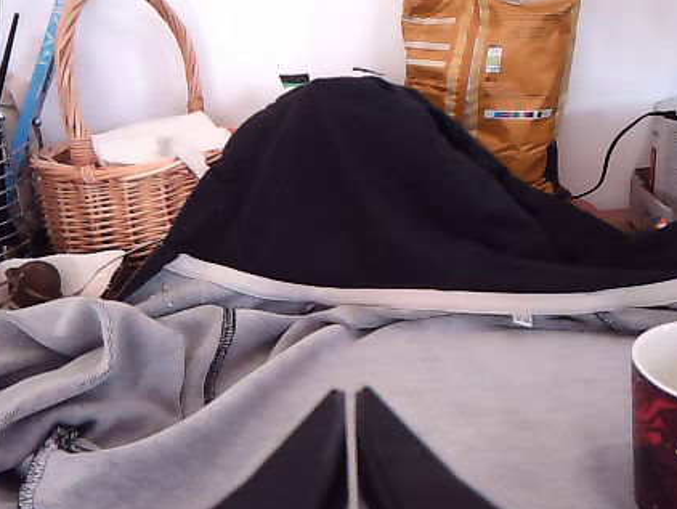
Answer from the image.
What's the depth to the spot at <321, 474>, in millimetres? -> 99 millimetres
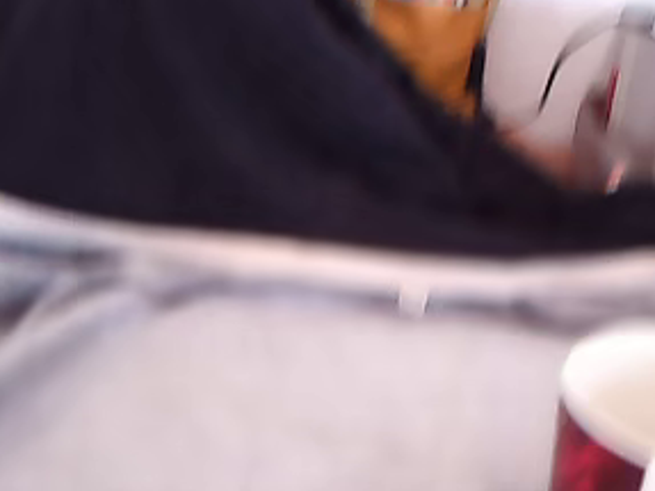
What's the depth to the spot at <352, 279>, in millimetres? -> 501 millimetres
